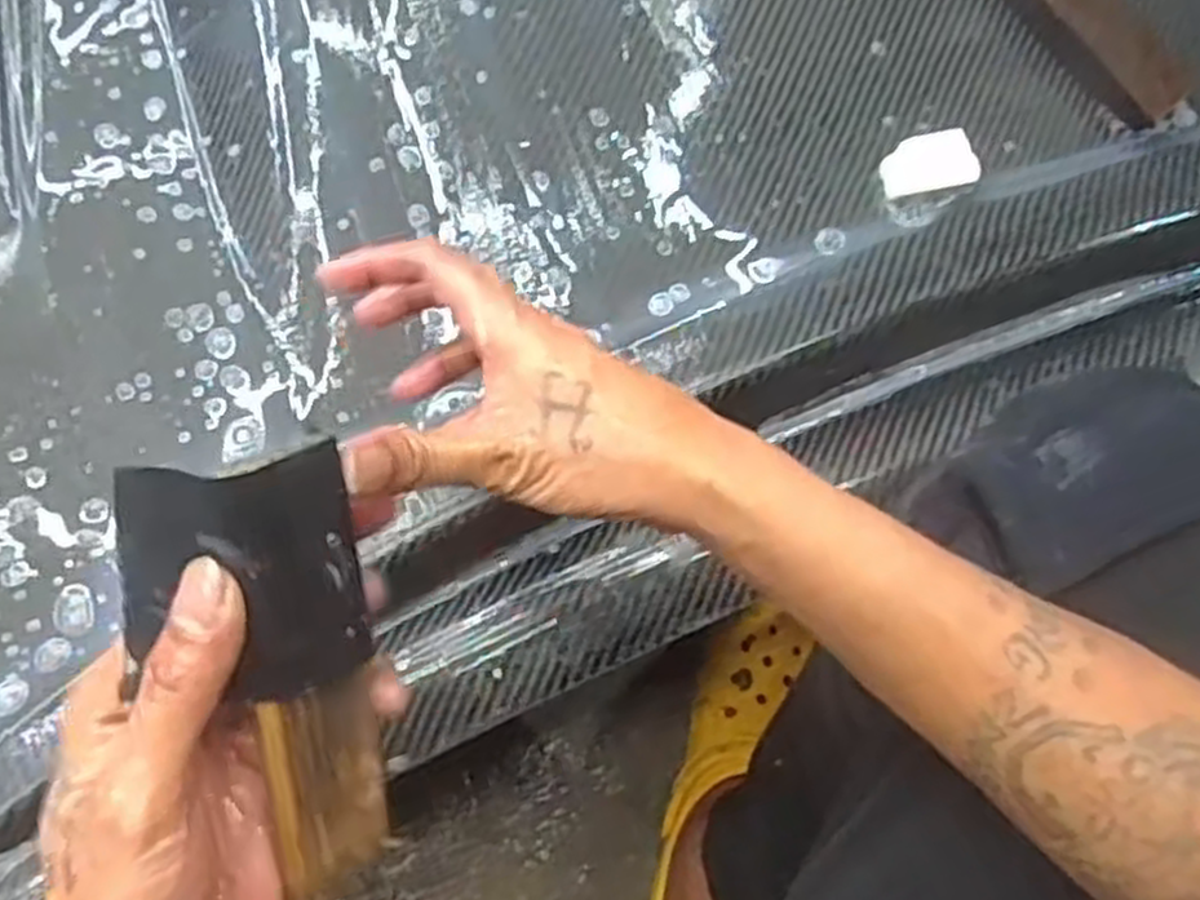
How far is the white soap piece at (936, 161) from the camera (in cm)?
53.8
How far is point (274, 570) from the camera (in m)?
0.28
